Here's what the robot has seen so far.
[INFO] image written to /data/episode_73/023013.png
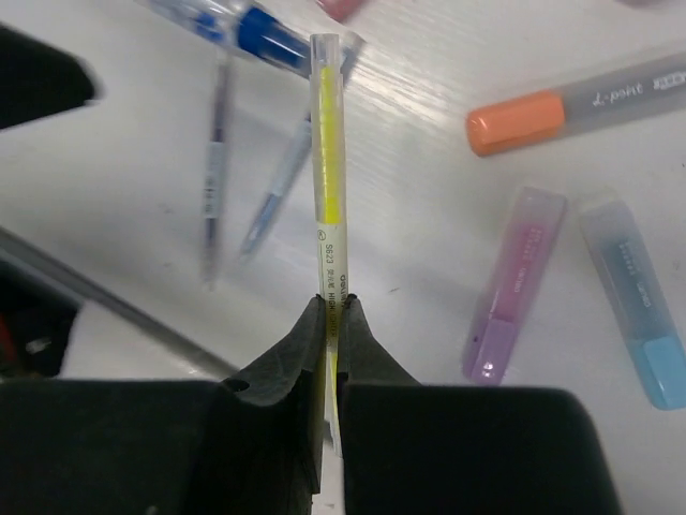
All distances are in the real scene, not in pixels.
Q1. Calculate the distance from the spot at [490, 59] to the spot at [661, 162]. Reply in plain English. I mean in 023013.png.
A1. I'd say 101 millimetres.

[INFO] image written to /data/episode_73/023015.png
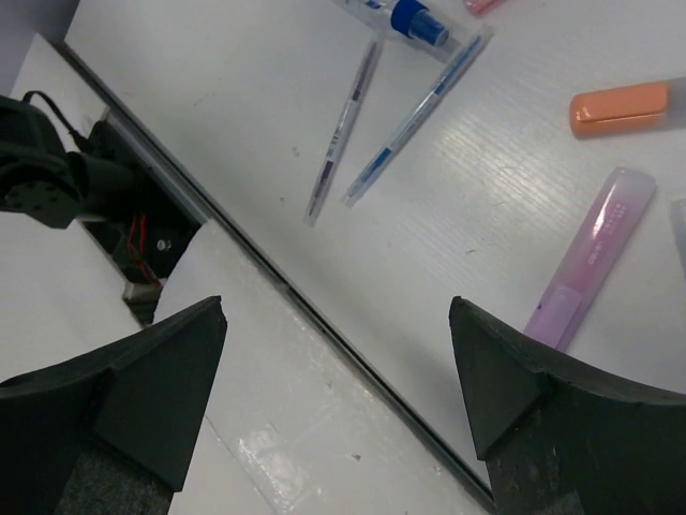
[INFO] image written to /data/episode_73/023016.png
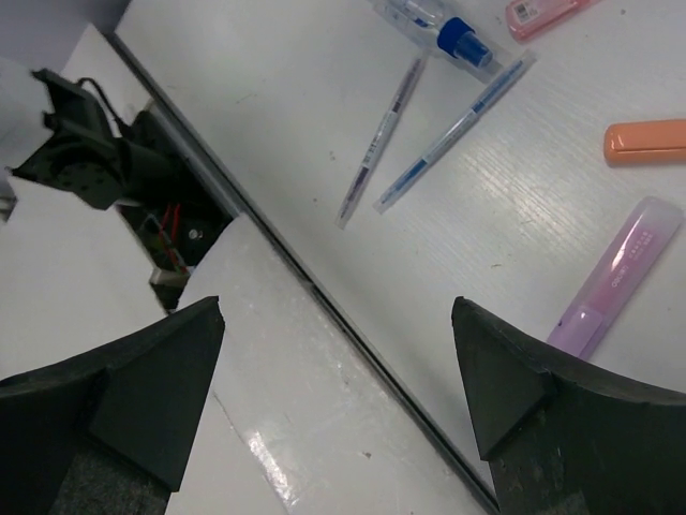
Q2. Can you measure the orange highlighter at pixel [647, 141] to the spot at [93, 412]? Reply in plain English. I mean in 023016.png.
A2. My estimate is 285 millimetres.

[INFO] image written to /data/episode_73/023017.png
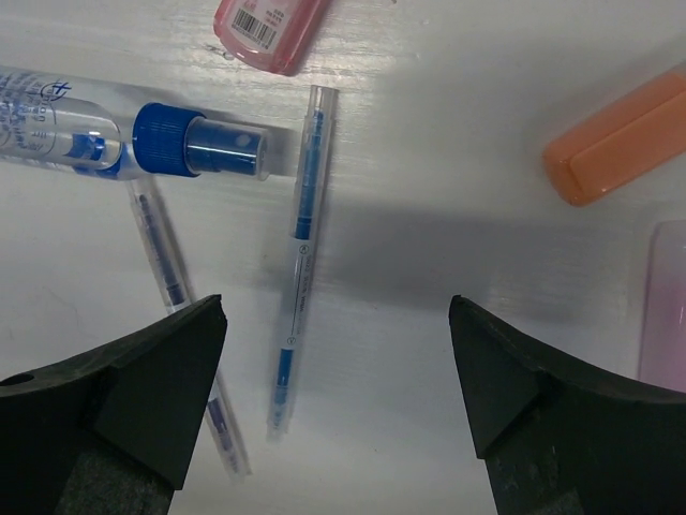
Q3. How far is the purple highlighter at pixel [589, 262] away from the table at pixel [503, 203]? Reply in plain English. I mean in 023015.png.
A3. About 62 millimetres.

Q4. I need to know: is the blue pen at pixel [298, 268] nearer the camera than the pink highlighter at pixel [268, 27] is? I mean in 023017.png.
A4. No.

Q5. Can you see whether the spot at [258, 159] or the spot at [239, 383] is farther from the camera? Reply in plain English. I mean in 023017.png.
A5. The spot at [239, 383] is deeper.

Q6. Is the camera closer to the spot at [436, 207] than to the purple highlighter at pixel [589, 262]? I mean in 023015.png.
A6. No.

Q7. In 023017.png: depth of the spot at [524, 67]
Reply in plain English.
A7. The depth is 132 millimetres.

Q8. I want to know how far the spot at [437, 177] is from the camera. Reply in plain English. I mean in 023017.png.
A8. 147 millimetres or so.

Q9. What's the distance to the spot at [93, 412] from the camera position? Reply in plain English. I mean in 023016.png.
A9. About 76 millimetres.

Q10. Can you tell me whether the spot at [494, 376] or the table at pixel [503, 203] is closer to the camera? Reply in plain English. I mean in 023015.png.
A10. The spot at [494, 376] is the nearer one.

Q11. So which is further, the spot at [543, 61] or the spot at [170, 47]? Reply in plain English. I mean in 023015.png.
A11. Looks like the spot at [170, 47].

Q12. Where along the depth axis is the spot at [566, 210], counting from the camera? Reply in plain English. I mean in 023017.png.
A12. About 145 millimetres.

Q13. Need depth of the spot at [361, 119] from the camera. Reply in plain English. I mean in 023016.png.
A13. Roughly 348 millimetres from the viewpoint.

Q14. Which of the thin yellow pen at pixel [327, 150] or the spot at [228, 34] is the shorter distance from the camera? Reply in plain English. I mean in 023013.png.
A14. The nearer one is the thin yellow pen at pixel [327, 150].

